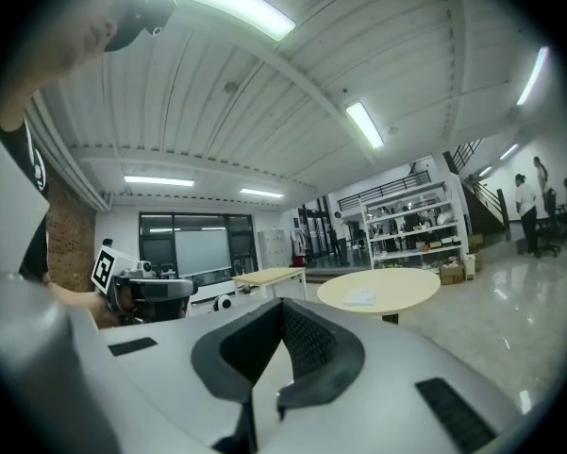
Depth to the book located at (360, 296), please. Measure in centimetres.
83.7 cm
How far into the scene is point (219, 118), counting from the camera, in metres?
1.527 m
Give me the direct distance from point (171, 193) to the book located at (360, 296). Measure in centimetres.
437.2 cm
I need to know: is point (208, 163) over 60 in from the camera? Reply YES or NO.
YES
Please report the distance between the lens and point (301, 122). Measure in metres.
1.842 m
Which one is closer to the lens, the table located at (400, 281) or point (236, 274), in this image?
the table located at (400, 281)
